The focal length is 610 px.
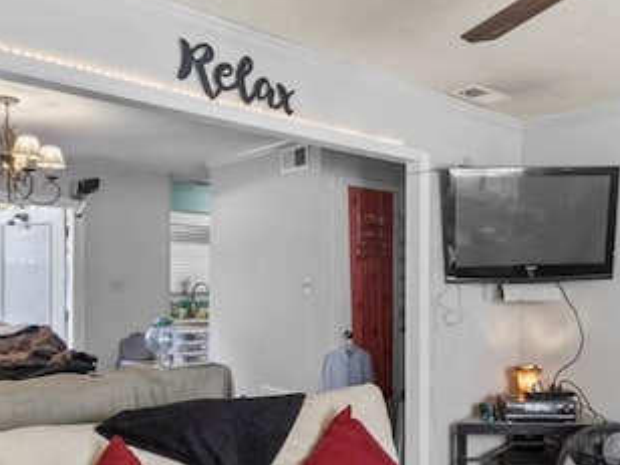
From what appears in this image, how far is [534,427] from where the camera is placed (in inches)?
138

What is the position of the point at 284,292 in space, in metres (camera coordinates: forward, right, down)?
(4.76, -0.18, 0.48)

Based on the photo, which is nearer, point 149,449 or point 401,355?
point 149,449

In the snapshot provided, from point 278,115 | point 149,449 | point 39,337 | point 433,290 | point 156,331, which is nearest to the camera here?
point 149,449

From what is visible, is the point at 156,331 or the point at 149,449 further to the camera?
the point at 156,331

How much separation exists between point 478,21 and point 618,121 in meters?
1.66

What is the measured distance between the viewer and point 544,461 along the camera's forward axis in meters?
3.46

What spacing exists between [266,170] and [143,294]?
2305mm

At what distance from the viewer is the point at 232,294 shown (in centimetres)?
538

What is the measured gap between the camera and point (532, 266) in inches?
144

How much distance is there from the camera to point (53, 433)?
2.08 metres

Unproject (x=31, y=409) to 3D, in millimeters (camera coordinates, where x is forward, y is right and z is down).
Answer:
(2353, -1019, 665)

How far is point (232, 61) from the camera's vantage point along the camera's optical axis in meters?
2.82

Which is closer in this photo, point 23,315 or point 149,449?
point 149,449

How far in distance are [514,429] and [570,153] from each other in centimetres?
189

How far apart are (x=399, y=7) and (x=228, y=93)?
82cm

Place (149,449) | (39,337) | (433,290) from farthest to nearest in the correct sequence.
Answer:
(39,337), (433,290), (149,449)

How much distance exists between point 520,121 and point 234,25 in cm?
231

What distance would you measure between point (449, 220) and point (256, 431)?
186 centimetres

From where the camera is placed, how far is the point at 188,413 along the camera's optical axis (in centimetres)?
234

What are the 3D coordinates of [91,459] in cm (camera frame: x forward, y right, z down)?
(208, -72, 77)

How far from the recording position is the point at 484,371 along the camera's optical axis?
153 inches

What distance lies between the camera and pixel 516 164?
14.0ft
